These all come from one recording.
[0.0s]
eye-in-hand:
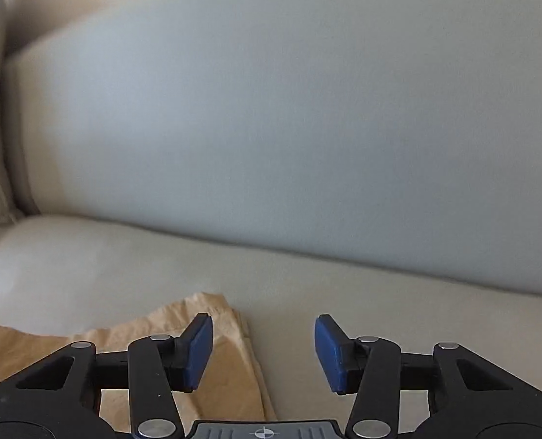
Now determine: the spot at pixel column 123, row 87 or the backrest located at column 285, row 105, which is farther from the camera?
the spot at pixel column 123, row 87
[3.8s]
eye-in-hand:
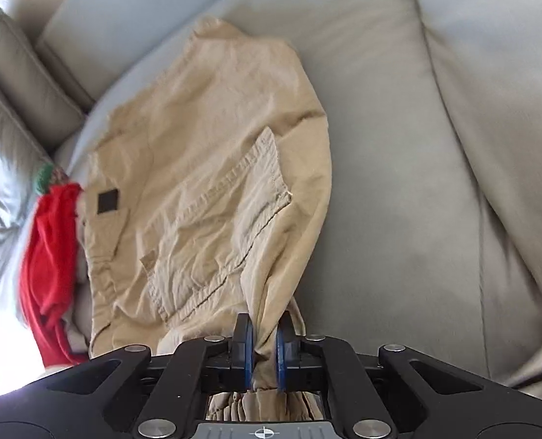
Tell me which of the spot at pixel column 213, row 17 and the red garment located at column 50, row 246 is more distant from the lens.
the spot at pixel column 213, row 17
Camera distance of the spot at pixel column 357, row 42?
30.7 centimetres
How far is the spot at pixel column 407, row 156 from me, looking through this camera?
22.9 centimetres
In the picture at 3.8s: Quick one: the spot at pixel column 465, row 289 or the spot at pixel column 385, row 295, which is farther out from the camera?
the spot at pixel column 385, row 295
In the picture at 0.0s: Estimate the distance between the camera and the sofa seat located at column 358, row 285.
27.4 centimetres
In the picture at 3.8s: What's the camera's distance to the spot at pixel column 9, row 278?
86.6 centimetres
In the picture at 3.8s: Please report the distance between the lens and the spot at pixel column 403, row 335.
18.4 centimetres
